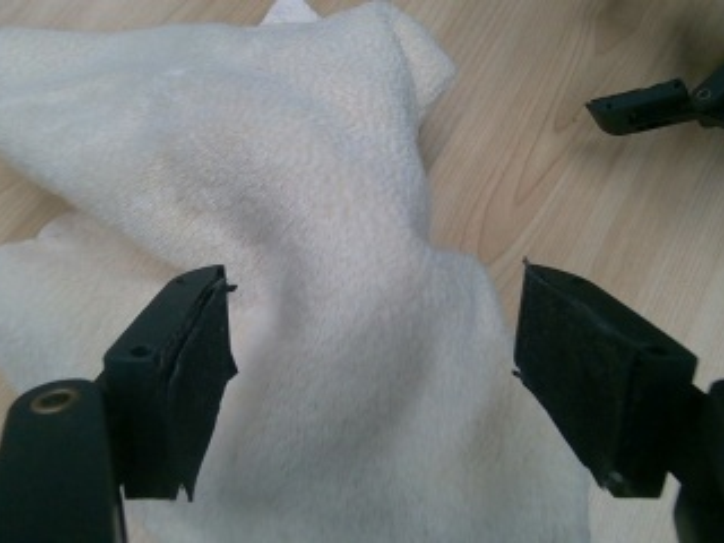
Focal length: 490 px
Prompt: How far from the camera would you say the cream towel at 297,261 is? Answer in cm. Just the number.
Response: 17.5

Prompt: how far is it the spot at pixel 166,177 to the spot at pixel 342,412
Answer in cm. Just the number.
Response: 10.7

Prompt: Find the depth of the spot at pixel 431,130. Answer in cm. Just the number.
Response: 26.2

